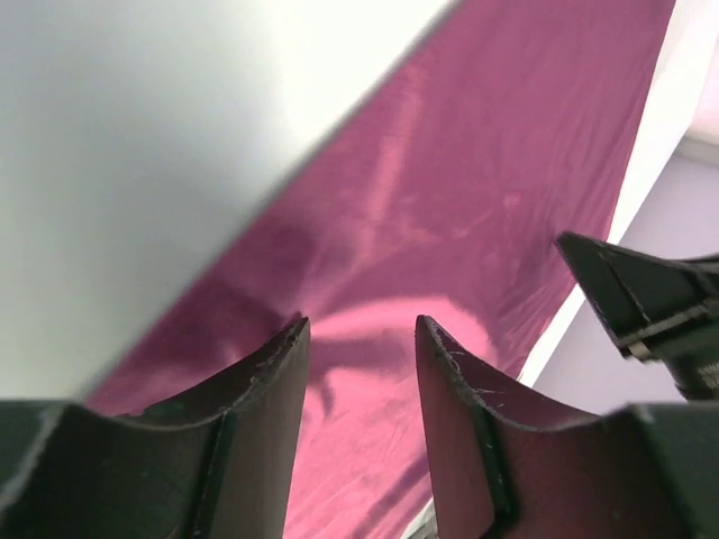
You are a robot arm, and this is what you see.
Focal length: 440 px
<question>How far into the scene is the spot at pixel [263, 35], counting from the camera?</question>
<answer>3.7 inches</answer>
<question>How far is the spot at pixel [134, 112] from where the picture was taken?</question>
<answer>3.2 inches</answer>
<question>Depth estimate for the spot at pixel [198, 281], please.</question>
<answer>4.6 inches</answer>
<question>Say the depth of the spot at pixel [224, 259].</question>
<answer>4.7 inches</answer>
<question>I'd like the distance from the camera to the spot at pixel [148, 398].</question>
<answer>4.7 inches</answer>
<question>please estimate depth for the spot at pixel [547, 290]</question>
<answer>17.2 inches</answer>
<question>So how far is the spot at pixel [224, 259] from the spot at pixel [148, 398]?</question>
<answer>1.7 inches</answer>
